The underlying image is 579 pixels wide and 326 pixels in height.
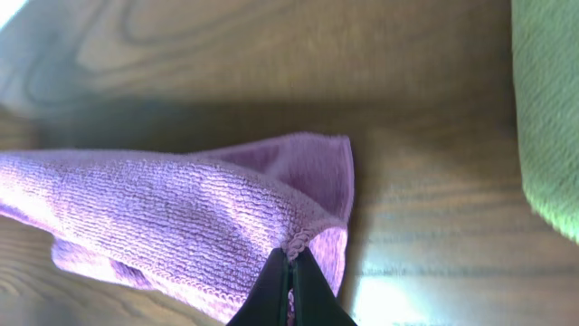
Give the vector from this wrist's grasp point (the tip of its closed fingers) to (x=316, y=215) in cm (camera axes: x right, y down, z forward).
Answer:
(1.2, -1.3, 2.4)

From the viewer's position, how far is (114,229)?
0.519 feet

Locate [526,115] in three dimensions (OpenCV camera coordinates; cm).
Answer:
(8.7, -1.7, 10.5)

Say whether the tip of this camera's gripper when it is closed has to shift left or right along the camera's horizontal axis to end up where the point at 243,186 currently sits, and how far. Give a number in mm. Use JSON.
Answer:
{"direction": "left", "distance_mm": 19}

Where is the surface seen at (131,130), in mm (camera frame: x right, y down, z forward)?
(-129, -26, 244)

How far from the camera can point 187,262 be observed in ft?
0.439

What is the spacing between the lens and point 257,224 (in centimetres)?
12.2

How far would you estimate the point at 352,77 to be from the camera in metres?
0.148

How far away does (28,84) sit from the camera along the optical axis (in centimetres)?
34.1

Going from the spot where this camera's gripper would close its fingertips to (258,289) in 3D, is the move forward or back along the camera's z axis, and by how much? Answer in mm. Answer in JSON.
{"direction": "back", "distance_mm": 27}

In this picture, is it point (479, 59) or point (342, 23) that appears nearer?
point (479, 59)

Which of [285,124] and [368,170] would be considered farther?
[285,124]

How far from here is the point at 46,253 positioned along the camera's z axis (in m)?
0.340

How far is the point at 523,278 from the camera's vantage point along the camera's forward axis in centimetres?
11.7

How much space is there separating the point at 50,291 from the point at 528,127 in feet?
1.519

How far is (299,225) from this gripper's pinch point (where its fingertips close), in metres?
0.020

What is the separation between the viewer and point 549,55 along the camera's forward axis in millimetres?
99

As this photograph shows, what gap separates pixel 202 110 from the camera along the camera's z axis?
0.202 m

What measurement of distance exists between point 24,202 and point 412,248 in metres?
0.254

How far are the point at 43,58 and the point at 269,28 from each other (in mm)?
296

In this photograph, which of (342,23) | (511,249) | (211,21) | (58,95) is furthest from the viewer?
(58,95)

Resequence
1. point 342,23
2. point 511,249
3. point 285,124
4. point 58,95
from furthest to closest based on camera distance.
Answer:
point 58,95 > point 285,124 > point 342,23 > point 511,249

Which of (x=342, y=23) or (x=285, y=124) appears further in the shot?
(x=285, y=124)

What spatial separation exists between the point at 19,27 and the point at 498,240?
1.642ft

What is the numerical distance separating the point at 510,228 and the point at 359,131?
2.96 inches

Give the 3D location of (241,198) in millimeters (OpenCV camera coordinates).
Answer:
(-20, 16, 130)

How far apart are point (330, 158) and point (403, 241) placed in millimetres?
53
